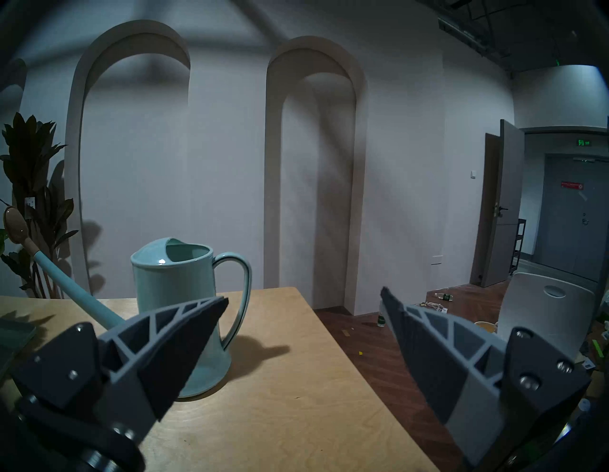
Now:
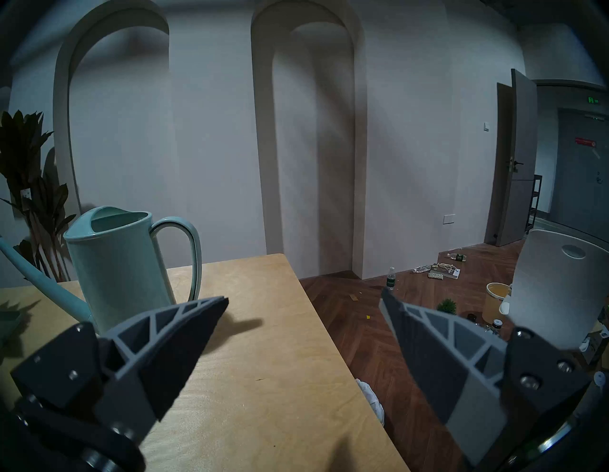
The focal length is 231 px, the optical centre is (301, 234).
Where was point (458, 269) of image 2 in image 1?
[445, 309]
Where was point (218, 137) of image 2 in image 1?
[228, 171]
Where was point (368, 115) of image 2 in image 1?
[366, 161]
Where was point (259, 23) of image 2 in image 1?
[273, 68]
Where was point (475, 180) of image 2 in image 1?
[462, 224]
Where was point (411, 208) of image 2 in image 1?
[402, 248]
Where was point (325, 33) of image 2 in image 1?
[332, 83]
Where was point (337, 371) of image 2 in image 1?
[363, 390]
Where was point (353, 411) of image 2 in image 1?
[380, 421]
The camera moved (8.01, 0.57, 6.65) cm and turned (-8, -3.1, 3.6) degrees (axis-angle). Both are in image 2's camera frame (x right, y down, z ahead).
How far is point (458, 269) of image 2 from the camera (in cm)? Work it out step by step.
Same point in image 1: (445, 309)
Lens distortion: too large to triangulate
Estimated depth: about 195.7 cm
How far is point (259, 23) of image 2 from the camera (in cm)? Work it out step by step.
Same point in image 1: (273, 68)
Lens distortion: too large to triangulate
Estimated depth: about 138.1 cm
